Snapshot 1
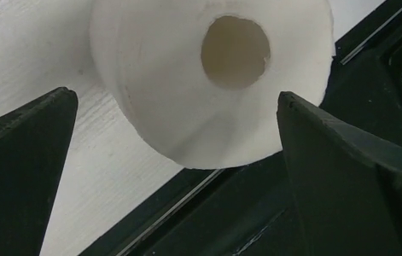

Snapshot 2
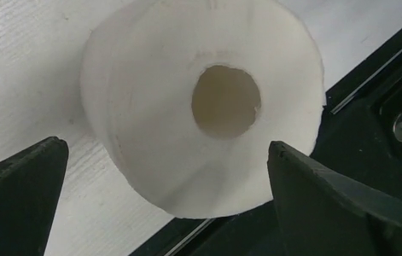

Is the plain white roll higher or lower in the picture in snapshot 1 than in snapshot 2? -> higher
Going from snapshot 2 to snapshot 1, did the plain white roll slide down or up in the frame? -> up
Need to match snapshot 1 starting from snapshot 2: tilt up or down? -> down
